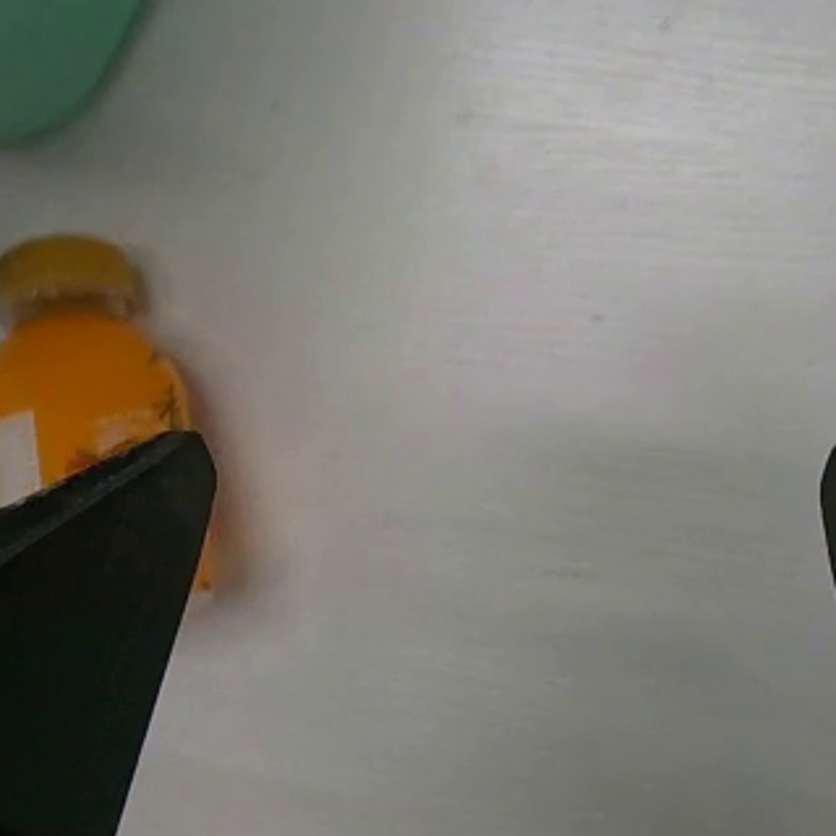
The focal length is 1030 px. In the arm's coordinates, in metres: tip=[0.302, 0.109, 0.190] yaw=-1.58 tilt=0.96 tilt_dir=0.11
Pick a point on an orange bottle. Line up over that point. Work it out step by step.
Orange bottle: pixel (77, 385)
Going straight down, the gripper lands at: (631, 444)
Error right in the picture ≈ -0.152 m
Error up in the picture ≈ 0.017 m
Picture right, in the arm's axes = (cos(yaw), sin(yaw)) = (cos(-1.58), sin(-1.58)) = (-0.009, -1.000)
Picture up, in the arm's axes = (-sin(yaw), cos(yaw)) = (1.000, -0.009)
Move = error right · picture right + error up · picture up = -0.152 · (-0.009, -1.000) + 0.017 · (1.000, -0.009) = (0.018, 0.152) m
New position = tip + move = (0.302, 0.109) + (0.018, 0.152) = (0.320, 0.261) m
Distance to move = √(0.018² + 0.152²) = 0.153 m
Lined up before the move (within 0.02 m)? 0.153 ≥ 0.02, so no
